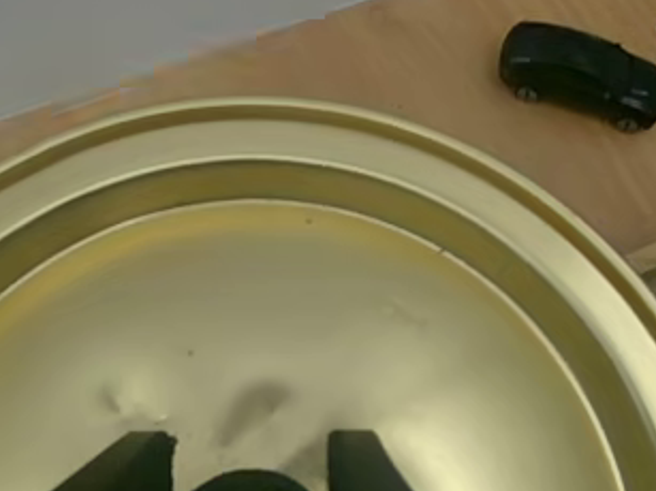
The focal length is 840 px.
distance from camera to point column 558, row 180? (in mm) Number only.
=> 325
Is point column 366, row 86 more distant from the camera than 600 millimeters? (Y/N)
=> N
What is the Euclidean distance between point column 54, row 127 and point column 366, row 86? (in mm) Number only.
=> 123
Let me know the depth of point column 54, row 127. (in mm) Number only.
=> 322
